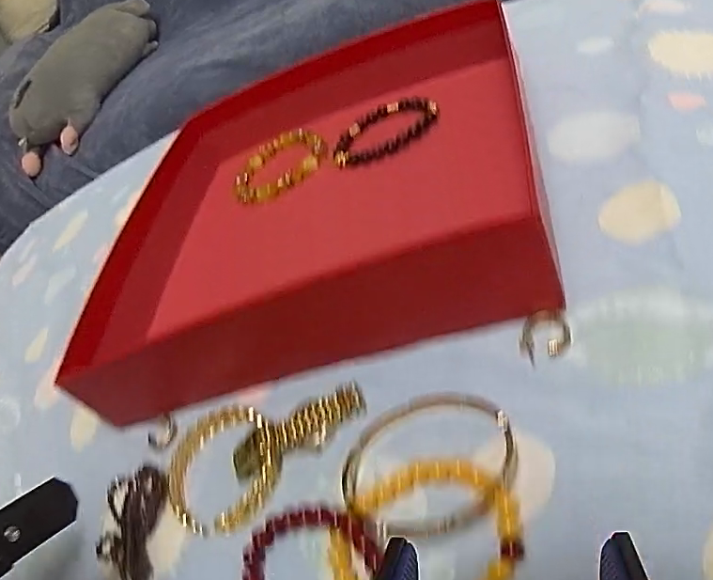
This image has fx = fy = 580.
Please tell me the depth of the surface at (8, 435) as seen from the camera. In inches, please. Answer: around 14.8 inches
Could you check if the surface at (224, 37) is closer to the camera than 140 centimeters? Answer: yes
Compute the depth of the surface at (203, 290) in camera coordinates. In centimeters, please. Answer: around 34.0 centimeters
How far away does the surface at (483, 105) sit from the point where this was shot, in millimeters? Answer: around 336 millimeters
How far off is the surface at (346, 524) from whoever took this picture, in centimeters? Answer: around 19.1 centimeters
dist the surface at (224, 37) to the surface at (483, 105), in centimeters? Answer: around 88.1 centimeters
